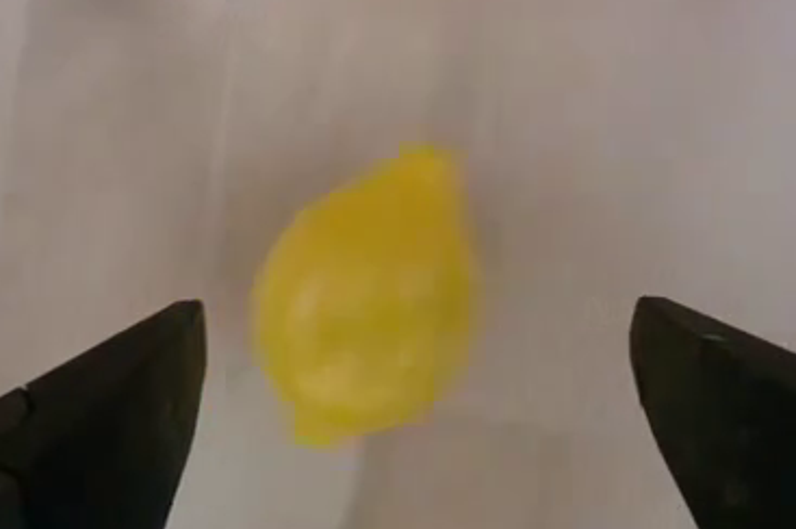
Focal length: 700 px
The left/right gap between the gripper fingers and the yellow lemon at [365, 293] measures 0.005 m left.
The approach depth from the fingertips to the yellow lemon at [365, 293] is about 0.021 m.
